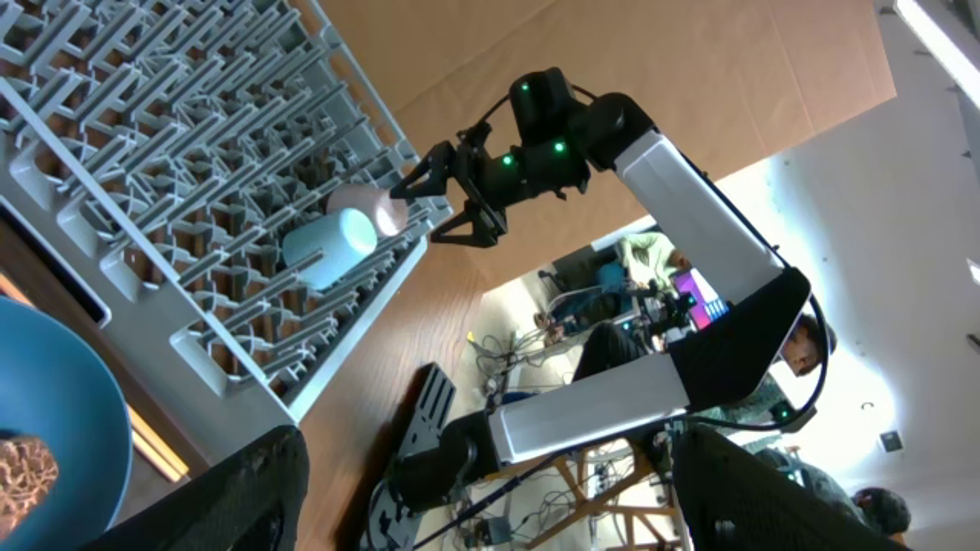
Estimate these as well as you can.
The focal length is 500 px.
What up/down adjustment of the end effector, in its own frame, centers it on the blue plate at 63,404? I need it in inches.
5.9 inches down.
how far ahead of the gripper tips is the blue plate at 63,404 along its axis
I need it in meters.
0.186 meters.
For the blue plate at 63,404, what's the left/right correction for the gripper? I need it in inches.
11.3 inches to the left.
